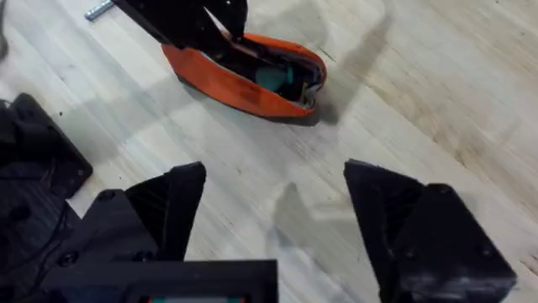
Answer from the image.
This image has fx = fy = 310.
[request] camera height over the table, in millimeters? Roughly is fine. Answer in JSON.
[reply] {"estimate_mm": 434}
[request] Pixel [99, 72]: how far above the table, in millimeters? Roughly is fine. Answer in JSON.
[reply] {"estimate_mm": 0}
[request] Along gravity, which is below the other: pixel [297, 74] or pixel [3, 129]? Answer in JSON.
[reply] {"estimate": "pixel [297, 74]"}
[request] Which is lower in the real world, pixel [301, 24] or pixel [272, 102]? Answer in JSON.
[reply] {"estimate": "pixel [301, 24]"}
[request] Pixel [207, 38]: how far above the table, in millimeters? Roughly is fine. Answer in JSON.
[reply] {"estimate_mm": 218}
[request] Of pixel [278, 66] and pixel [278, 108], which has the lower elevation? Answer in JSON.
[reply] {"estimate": "pixel [278, 66]"}
